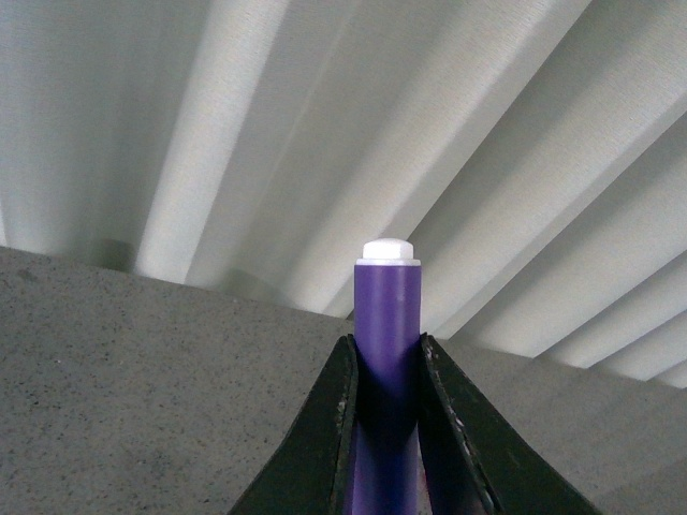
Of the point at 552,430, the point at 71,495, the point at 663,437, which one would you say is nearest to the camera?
the point at 71,495

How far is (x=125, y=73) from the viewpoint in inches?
12.11

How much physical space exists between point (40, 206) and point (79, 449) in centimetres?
19.2

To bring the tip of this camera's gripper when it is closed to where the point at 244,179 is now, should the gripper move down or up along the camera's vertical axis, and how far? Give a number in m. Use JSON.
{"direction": "up", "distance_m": 0.091}

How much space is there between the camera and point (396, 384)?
0.293 feet

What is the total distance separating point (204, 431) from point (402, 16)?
1.137 ft

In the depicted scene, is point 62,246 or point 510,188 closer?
point 62,246

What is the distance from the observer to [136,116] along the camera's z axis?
1.104 feet

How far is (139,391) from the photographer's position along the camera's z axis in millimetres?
327

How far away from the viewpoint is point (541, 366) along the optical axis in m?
0.648

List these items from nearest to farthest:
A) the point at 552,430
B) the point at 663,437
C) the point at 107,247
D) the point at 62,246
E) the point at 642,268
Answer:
the point at 62,246 < the point at 107,247 < the point at 642,268 < the point at 552,430 < the point at 663,437

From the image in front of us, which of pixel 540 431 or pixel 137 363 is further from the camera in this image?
pixel 540 431

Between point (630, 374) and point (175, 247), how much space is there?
2.446 ft

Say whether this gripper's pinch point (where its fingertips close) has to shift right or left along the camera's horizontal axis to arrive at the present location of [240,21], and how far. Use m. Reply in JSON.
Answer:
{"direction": "left", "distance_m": 0.073}

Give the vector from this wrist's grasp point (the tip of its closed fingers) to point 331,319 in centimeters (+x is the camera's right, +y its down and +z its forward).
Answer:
(-2.4, 4.2, 39.4)

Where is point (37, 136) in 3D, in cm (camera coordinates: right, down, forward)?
(-21.6, -9.0, 29.9)

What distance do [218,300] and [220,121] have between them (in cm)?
19.2

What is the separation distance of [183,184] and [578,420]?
590mm

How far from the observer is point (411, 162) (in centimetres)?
36.9

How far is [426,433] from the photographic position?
0.268ft

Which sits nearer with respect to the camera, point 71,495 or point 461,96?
point 71,495

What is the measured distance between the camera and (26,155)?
30.4 centimetres

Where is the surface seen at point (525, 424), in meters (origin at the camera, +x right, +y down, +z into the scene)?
(0.226, 0.200, 0.531)

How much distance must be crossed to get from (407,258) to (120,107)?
1.041 feet

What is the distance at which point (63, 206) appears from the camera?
1.153ft

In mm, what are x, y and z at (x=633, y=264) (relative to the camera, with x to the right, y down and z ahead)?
(343, 0, 503)

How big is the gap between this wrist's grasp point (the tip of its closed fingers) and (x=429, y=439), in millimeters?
26
